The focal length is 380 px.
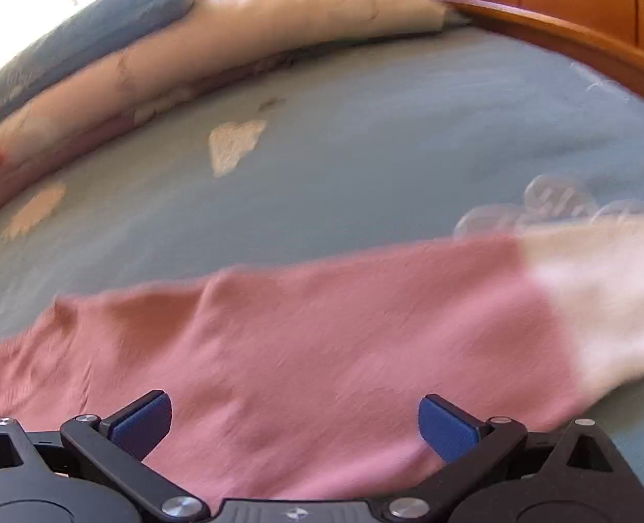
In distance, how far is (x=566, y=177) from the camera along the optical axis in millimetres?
261

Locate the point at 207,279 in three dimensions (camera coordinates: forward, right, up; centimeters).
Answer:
(24.9, -7.6, -1.1)

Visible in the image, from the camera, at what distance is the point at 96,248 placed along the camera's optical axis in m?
0.347

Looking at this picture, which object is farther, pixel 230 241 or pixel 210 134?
pixel 210 134

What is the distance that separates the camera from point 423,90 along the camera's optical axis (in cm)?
42.7

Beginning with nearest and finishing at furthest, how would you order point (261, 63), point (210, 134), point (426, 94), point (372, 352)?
1. point (372, 352)
2. point (426, 94)
3. point (210, 134)
4. point (261, 63)

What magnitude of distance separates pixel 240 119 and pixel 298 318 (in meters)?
0.367

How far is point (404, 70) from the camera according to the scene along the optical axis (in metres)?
0.491

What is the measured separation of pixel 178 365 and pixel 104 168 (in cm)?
45.7

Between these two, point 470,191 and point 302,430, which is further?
point 470,191

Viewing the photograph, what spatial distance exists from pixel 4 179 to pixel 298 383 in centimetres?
78.9

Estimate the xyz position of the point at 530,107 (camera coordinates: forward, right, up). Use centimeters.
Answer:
(35.3, 22.8, 17.4)

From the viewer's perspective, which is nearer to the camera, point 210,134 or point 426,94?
point 426,94

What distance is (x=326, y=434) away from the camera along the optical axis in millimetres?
152

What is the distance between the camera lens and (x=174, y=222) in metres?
0.334

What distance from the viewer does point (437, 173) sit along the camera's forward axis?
296 millimetres

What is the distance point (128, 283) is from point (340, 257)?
0.175 metres

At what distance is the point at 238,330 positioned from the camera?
0.214 meters

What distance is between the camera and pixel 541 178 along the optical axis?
267mm

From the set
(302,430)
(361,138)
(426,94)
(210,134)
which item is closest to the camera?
(302,430)

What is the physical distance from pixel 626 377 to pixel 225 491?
0.202m

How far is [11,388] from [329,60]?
0.648 meters

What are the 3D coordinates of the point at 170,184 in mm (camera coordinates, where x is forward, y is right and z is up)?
(398, -166, 89)
